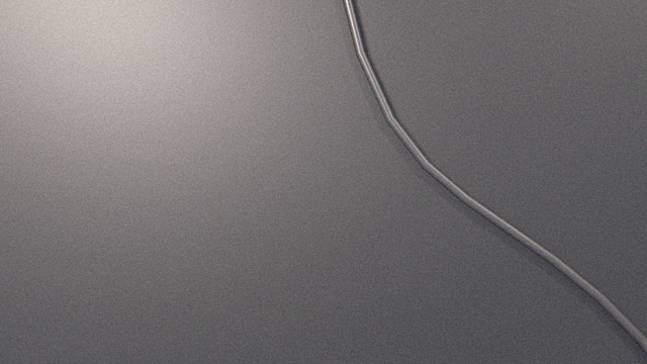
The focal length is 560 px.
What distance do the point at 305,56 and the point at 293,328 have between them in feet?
0.27

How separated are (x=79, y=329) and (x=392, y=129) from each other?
0.384 feet

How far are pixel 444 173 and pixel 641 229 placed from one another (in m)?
0.06

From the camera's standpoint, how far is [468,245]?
0.545 feet

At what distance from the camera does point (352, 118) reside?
0.17 metres

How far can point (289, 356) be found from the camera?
171 millimetres

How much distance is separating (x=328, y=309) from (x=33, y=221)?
0.10 meters

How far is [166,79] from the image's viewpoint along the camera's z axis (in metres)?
0.17

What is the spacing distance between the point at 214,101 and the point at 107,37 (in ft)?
0.13

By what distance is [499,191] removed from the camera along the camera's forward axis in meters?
0.17

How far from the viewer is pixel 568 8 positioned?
0.536 ft

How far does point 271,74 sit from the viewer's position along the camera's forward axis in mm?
171

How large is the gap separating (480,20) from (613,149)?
0.05 metres

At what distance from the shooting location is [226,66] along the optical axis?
0.17m

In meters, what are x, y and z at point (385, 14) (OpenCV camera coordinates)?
(0.019, -0.051, 0.168)

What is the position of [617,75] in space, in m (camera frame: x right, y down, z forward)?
(0.086, -0.031, 0.162)

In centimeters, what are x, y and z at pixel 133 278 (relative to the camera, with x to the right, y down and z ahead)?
(-6.0, 3.0, 17.5)

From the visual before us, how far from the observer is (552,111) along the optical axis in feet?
0.54
